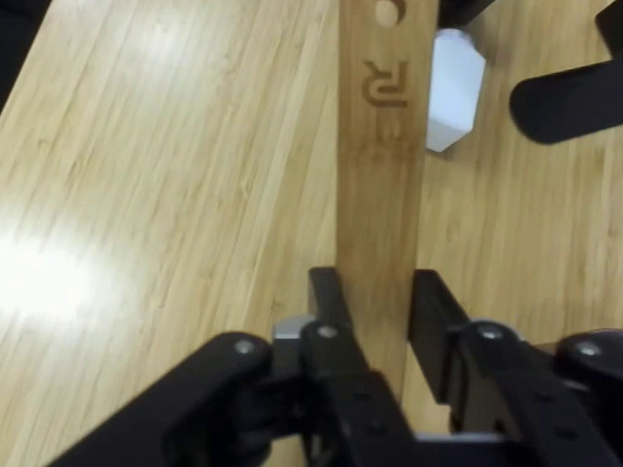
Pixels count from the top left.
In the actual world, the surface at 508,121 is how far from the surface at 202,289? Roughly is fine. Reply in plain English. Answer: Just about 24cm.
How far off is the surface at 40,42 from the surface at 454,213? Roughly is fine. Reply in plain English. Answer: Approximately 26cm.
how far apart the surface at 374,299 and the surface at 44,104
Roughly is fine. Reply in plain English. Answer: Just about 23cm.
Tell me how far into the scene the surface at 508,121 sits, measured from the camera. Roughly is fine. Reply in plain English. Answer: The surface at 508,121 sits about 40cm away.
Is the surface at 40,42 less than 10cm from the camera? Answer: no
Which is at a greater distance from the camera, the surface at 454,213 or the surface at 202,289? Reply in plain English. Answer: The surface at 454,213 is more distant.
